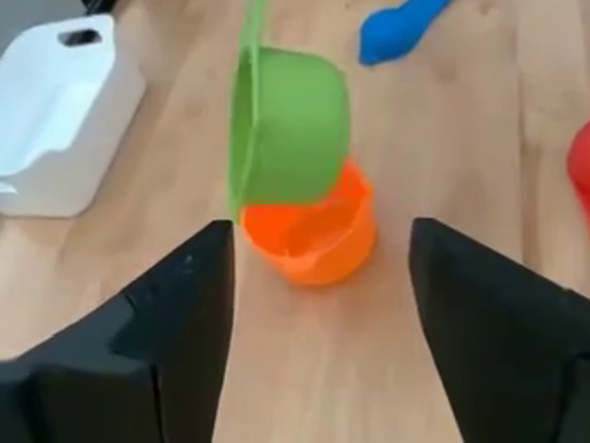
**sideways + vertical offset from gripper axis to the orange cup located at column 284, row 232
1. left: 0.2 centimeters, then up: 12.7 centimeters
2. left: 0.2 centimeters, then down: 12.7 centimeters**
2. left: 0.2 centimeters, then down: 12.7 centimeters

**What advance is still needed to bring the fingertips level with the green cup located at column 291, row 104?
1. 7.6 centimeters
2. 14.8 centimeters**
2. 14.8 centimeters

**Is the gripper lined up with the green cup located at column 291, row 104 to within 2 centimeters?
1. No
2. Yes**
2. Yes

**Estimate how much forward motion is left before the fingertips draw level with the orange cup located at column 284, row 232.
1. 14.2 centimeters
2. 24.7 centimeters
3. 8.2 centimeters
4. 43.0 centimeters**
2. 24.7 centimeters

